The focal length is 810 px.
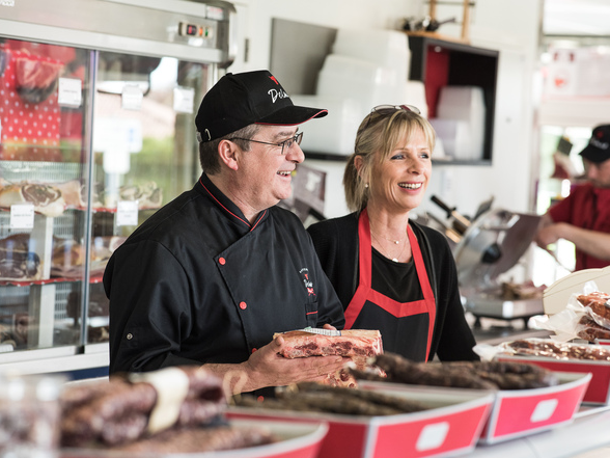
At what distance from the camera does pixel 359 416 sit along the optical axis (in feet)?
3.90

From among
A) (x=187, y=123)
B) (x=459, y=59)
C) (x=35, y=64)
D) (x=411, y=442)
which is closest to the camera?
(x=411, y=442)

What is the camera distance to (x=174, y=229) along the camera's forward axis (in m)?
2.10

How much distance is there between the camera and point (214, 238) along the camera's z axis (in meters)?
2.17

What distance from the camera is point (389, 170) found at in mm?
2773

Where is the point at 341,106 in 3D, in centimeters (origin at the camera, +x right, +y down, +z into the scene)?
(21, -70, 462)

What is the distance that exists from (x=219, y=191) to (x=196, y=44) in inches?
80.2

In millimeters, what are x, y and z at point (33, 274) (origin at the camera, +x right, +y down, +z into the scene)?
(-1291, 217, 3844)

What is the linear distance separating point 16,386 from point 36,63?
3150mm

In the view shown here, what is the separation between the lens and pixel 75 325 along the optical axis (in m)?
3.99

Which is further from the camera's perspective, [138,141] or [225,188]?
[138,141]

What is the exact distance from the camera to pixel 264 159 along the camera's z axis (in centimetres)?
228

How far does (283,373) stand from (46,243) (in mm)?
2236

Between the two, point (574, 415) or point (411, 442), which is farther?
point (574, 415)

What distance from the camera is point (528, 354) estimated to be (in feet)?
5.81

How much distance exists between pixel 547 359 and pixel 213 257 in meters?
0.89

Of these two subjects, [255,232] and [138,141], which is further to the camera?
[138,141]

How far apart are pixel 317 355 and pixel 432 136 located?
1142 millimetres

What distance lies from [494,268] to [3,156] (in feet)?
9.65

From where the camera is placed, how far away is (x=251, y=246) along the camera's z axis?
2234 millimetres

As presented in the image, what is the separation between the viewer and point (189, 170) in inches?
173

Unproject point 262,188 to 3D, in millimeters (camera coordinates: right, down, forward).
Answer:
(-118, -114, 2268)

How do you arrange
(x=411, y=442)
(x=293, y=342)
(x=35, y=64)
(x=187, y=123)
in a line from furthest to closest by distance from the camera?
(x=187, y=123), (x=35, y=64), (x=293, y=342), (x=411, y=442)
